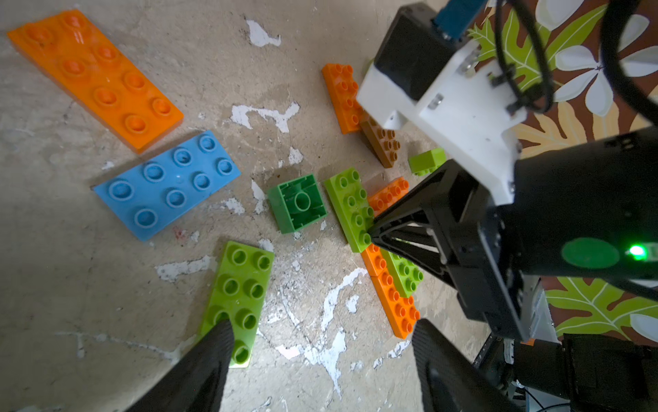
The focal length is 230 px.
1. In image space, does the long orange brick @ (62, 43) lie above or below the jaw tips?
above
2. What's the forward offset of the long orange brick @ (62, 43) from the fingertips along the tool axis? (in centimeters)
roughly 6.7 cm
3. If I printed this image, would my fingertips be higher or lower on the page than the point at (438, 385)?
higher
